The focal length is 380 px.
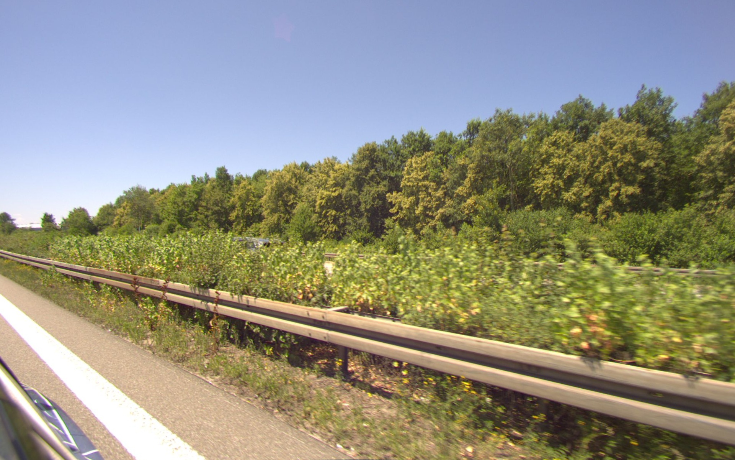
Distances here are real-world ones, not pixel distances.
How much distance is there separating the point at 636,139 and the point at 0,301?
127 feet

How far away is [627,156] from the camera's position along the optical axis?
30.4 m

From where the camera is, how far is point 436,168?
144 feet

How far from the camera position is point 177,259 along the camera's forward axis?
684 centimetres

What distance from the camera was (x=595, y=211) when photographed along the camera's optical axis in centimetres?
3300

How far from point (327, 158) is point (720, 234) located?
45295mm

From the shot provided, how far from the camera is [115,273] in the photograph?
7.64 meters

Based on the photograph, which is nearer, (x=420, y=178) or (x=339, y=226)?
(x=420, y=178)

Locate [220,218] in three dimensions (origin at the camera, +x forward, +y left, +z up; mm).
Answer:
(75699, 28032, 1894)

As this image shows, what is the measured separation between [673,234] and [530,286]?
68.3ft

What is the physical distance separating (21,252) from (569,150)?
39.6 m

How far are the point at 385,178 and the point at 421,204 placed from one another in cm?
638

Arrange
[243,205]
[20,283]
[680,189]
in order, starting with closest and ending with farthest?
1. [20,283]
2. [680,189]
3. [243,205]

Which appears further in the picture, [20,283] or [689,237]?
[689,237]

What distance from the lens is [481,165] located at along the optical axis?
39803 mm

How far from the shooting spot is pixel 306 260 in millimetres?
6440

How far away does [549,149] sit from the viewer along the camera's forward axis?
35.4 m

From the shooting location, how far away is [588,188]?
3296 centimetres

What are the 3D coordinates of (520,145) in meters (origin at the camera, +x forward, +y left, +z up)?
(35.63, -14.80, 7.48)

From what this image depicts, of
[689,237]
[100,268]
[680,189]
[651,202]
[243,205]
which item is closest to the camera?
[100,268]

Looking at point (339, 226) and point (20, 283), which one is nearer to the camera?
point (20, 283)

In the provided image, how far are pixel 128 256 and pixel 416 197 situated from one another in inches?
1525

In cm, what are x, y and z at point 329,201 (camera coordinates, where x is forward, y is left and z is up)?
(5181, 432, 362)
